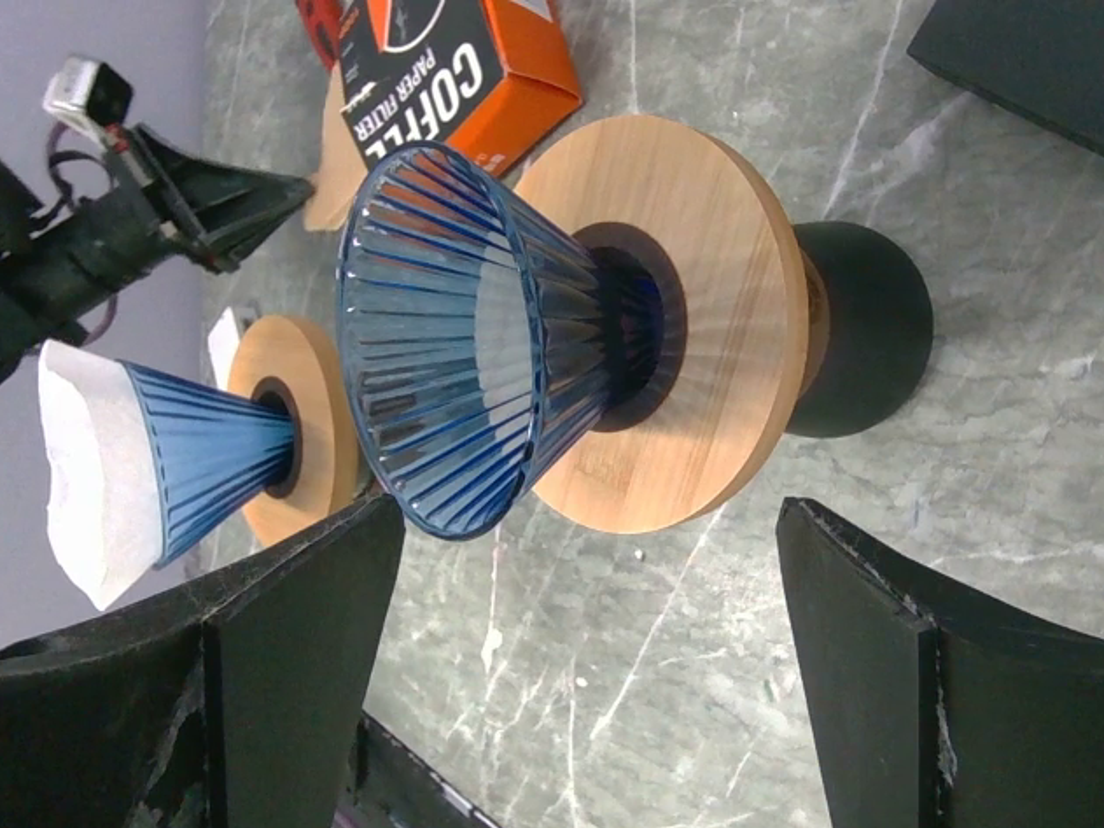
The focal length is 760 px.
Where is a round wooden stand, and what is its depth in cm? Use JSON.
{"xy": [639, 175], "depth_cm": 21.0}
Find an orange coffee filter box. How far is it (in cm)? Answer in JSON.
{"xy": [454, 74], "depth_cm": 40.4}
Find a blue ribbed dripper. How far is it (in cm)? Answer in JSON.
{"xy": [499, 333], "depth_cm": 23.3}
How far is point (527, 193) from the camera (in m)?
0.241
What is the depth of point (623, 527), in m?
0.221
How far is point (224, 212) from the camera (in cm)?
52.5
